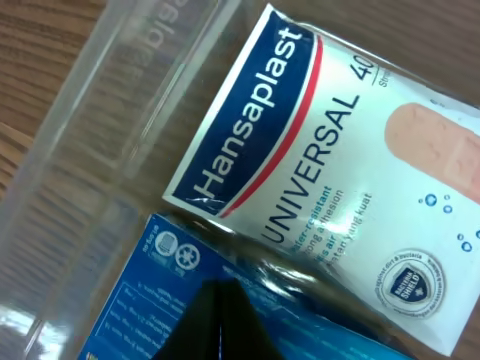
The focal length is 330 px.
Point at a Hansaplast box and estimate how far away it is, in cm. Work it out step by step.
Location: (348, 190)
Edges: (314, 261), (412, 80)
Size in the image = √((412 - 314)² + (261 - 80)²) = 206 px
Physical size ≈ 6.8 cm
Distance from the camera = focal length · physical size / size in the image = 330 · 6.8 / 206 = 10.9 cm
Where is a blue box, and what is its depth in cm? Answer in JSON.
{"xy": [154, 299], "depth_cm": 11.7}
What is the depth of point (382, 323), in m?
0.107
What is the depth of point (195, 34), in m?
0.160
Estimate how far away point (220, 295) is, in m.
0.086
